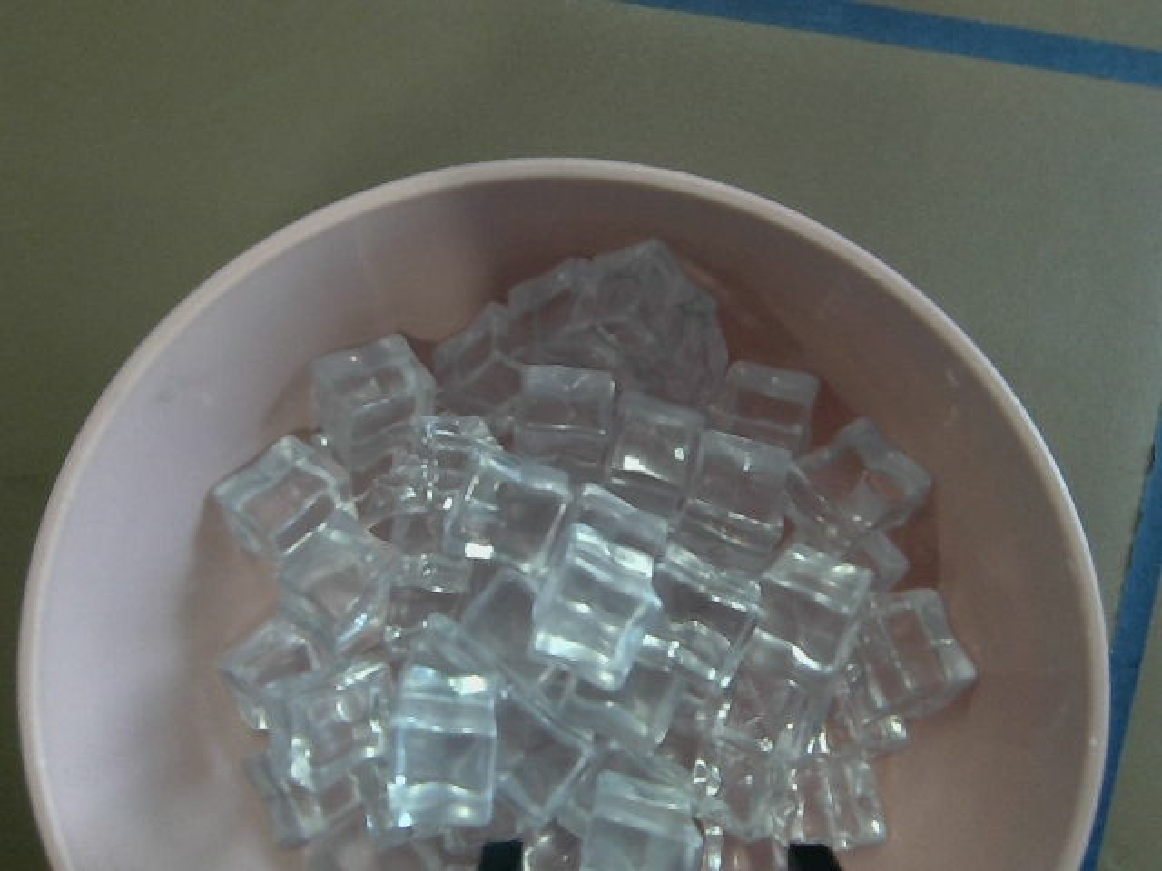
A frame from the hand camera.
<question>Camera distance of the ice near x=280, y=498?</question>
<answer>0.201 m</answer>
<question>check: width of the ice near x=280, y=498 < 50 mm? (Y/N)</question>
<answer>Y</answer>
